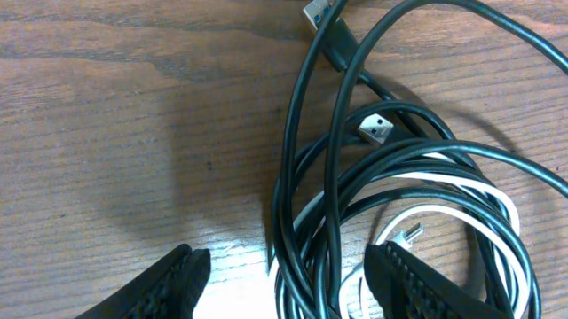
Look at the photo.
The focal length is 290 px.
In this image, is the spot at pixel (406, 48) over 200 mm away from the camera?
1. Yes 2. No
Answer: 2
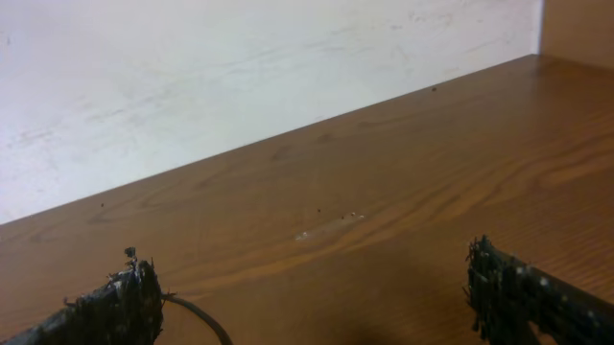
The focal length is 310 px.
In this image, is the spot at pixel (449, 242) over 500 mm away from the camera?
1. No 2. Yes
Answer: 1
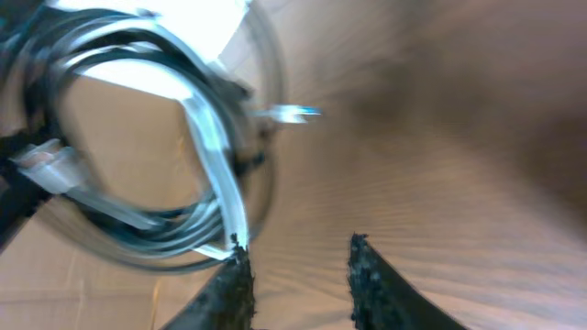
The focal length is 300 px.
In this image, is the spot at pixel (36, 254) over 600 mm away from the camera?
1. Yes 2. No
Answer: 1
